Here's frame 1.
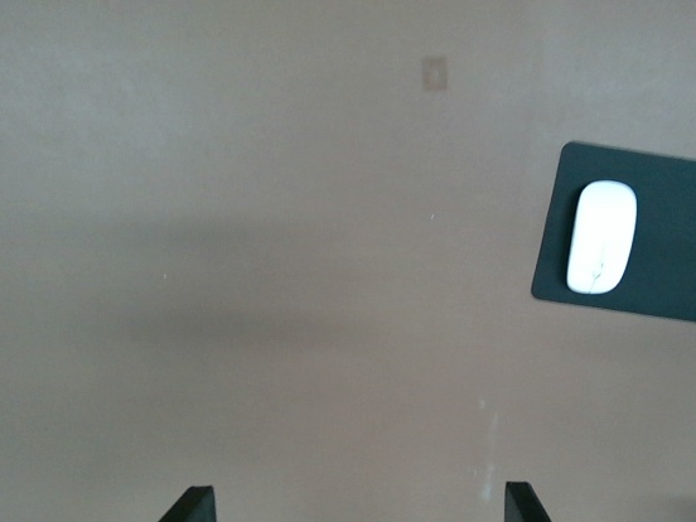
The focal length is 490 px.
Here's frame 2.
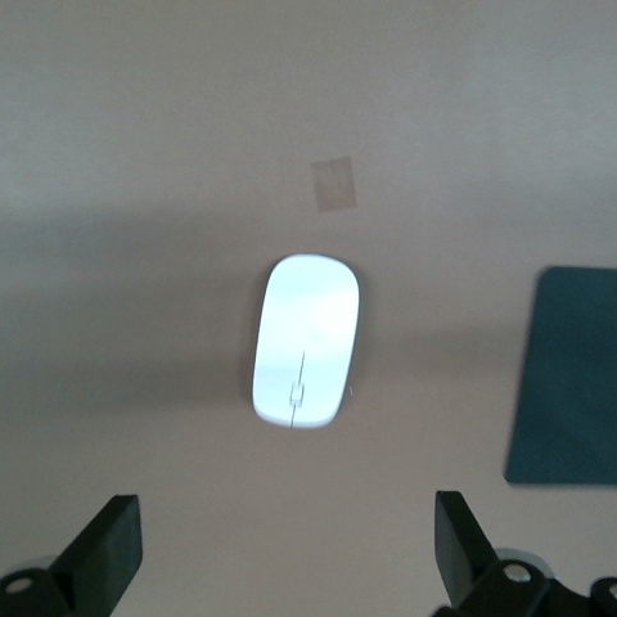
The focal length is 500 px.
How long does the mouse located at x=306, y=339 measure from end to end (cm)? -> roughly 11.6 cm
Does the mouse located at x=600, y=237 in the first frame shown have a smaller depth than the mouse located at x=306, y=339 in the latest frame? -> nope
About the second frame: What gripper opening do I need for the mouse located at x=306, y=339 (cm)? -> roughly 6.1 cm
